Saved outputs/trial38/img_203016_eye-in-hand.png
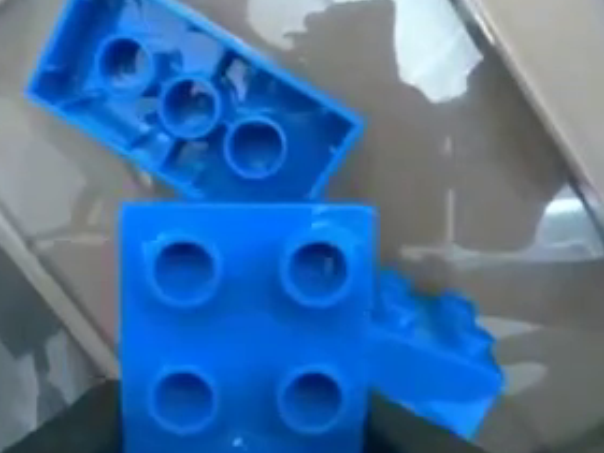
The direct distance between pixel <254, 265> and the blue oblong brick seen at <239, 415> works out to eighteen millimetres.
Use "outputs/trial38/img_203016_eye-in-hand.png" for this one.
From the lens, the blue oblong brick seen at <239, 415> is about eighty-two millimetres away.
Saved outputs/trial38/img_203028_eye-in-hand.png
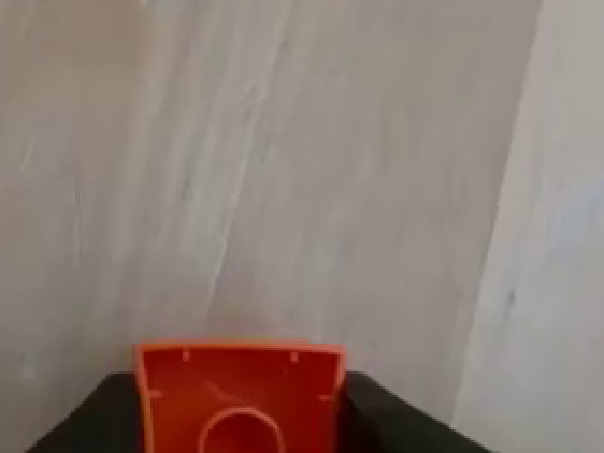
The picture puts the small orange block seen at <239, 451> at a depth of one hundred two millimetres.
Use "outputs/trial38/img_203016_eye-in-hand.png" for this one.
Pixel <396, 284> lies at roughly one hundred sixty-nine millimetres from the camera.
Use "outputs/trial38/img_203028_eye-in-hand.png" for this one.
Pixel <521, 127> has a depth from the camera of one hundred forty-six millimetres.
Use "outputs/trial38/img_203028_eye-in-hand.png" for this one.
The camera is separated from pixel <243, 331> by one hundred twenty-five millimetres.
